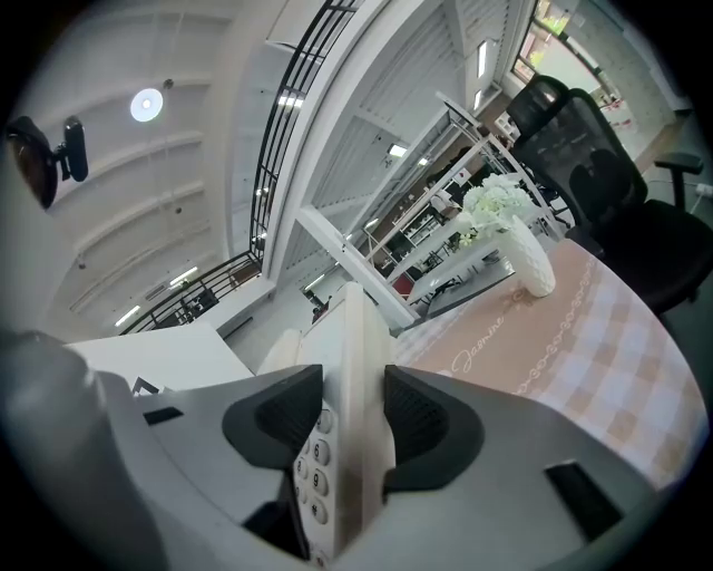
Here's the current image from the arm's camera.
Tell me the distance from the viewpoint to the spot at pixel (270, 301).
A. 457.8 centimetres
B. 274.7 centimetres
A
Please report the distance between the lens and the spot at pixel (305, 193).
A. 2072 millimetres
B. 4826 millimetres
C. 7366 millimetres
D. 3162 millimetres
A
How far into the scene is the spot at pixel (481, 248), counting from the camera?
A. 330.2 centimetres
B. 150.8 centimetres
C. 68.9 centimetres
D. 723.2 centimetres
B
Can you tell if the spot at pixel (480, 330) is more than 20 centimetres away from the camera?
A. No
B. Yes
B
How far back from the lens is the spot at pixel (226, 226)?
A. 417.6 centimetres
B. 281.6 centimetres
A
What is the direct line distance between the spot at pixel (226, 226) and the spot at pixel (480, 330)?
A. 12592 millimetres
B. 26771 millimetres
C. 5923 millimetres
C
